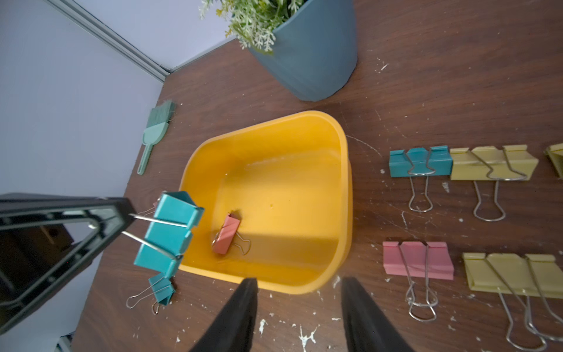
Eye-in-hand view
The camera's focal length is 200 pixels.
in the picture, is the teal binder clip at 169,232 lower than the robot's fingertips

no

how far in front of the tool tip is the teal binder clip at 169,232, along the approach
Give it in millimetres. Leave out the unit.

41

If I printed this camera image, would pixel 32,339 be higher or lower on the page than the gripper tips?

lower

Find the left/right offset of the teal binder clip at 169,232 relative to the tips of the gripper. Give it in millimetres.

left 84

